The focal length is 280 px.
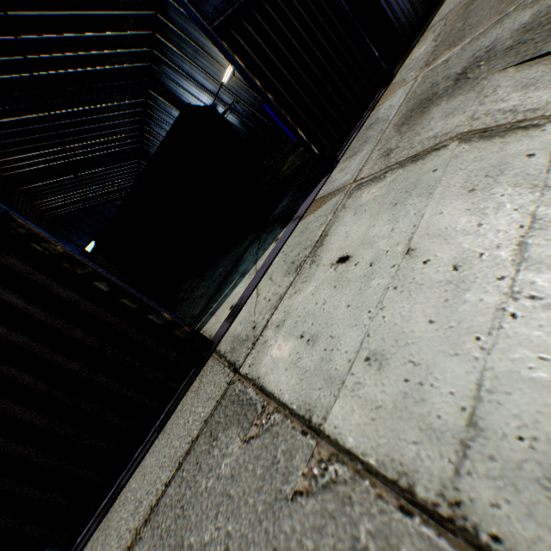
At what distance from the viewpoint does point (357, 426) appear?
2518mm

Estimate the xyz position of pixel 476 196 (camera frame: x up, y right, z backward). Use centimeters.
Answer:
(94, 241, -330)

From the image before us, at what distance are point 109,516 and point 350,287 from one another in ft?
18.6

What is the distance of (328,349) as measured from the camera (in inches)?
131

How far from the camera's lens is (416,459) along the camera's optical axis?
7.07 feet

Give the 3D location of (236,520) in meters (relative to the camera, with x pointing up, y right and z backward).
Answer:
(-2.44, -0.39, -2.75)

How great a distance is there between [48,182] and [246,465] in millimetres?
40190

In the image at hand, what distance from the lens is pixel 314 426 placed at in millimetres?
2758

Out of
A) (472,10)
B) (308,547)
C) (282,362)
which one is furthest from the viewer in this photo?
(472,10)

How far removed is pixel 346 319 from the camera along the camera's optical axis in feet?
11.2

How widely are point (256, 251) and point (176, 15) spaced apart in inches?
689

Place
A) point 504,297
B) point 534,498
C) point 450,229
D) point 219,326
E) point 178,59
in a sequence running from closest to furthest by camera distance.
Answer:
point 534,498 < point 504,297 < point 450,229 < point 219,326 < point 178,59

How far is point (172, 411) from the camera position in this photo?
18.0ft

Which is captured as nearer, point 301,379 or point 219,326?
point 301,379

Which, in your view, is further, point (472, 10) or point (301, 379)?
point (472, 10)

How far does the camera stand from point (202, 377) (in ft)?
18.1

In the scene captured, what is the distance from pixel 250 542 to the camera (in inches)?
97.6

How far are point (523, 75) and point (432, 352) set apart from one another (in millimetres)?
4629

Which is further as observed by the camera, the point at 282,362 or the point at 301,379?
the point at 282,362

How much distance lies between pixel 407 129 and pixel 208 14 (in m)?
5.29

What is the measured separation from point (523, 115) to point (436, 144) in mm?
1051

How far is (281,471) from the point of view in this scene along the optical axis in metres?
2.71

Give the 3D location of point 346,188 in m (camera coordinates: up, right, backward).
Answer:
(1.96, 1.60, -6.19)
